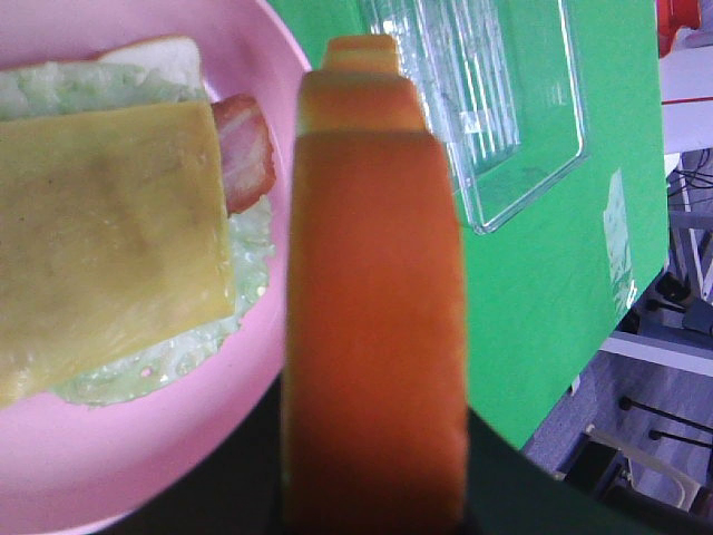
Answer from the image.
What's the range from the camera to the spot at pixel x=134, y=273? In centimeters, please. 18.4 cm
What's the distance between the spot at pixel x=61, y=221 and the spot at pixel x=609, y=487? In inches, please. 19.1 in
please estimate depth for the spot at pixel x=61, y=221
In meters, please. 0.167 m
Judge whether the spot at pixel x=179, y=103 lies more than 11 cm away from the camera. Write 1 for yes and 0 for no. 1
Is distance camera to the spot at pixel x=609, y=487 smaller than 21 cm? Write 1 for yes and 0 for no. 0
